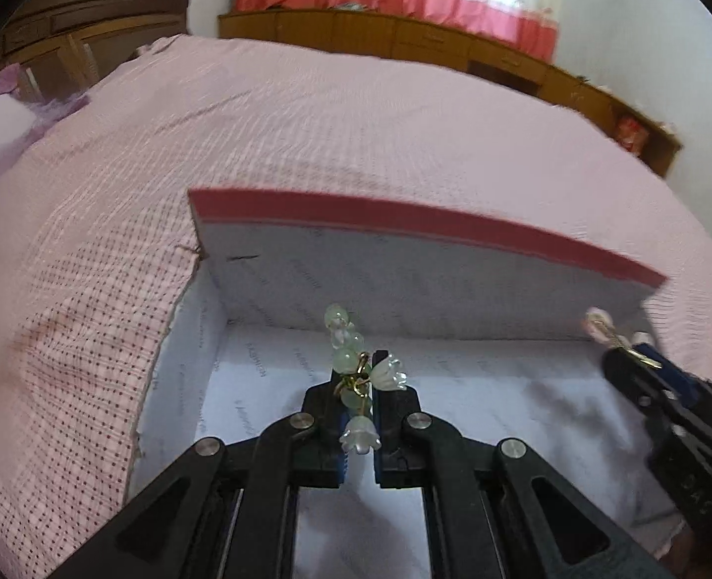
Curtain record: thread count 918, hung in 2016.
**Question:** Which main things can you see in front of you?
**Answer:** Beaded charms, a shallow box, checked fabric, wooden furniture

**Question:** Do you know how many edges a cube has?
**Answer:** Twelve edges

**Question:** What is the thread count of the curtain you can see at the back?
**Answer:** The curtain's thread count is 918.

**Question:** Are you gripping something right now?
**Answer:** Yes, a beaded charm

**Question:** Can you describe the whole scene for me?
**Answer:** I'm holding a string of pale green beads with clear flower-shaped ones over a shallow white box with a red edge. The box rests on a pink checked cloth, and another gripper with a small ornament is at the right. Behind it are wooden furniture and a pinkish-red curtain.

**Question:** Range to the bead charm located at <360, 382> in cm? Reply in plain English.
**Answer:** Close to 10.2 centimeters.

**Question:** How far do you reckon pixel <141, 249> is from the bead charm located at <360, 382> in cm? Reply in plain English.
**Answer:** Roughly 17.6 centimeters in a straight line.

